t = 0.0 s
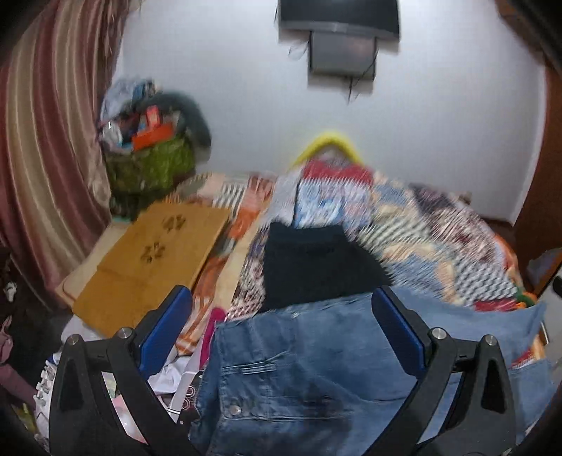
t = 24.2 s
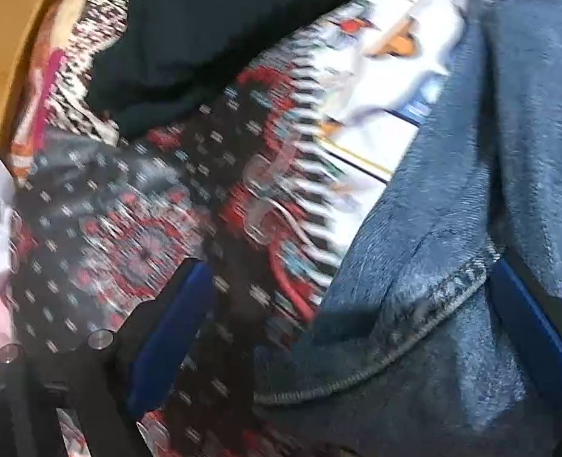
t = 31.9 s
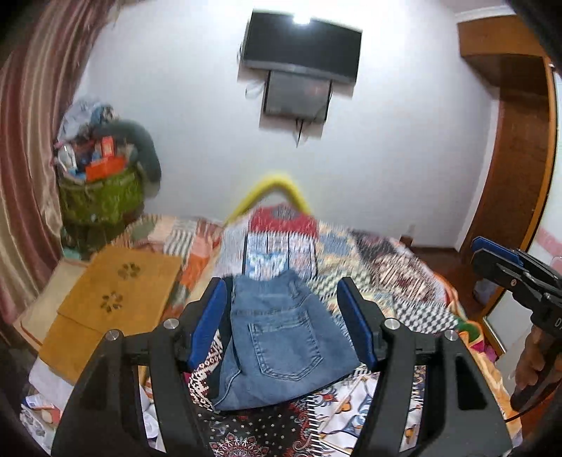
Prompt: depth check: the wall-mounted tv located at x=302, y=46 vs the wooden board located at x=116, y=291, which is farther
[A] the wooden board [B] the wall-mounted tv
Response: B

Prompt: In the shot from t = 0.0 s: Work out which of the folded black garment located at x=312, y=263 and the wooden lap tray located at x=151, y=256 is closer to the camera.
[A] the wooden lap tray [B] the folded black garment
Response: B

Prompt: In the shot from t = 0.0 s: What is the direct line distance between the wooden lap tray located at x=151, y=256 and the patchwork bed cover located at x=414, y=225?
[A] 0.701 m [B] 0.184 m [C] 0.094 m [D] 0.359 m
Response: A

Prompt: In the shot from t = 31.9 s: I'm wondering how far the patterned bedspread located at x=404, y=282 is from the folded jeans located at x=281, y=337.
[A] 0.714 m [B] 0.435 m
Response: B

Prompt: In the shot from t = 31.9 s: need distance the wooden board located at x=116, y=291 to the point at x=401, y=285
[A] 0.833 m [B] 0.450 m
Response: A

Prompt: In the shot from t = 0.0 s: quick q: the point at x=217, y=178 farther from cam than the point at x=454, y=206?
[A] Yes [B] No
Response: A

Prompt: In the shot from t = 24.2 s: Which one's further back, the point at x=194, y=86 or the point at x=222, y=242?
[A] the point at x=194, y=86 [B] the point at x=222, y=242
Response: A

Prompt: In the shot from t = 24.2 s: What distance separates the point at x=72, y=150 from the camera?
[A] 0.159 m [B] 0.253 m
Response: B

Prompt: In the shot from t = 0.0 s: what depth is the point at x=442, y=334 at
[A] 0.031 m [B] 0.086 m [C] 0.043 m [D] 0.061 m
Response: D

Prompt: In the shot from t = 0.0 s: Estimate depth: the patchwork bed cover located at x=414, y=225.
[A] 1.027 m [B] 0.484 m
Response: B

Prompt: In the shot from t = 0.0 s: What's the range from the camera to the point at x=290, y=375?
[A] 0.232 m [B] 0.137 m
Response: A

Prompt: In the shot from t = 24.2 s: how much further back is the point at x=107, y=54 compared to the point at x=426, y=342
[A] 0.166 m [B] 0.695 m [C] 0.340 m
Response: A

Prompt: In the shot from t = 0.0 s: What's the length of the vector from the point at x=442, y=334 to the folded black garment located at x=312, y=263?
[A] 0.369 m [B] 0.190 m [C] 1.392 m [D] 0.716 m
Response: A

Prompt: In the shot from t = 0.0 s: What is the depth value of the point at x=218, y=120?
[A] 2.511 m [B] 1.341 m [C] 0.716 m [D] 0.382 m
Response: B

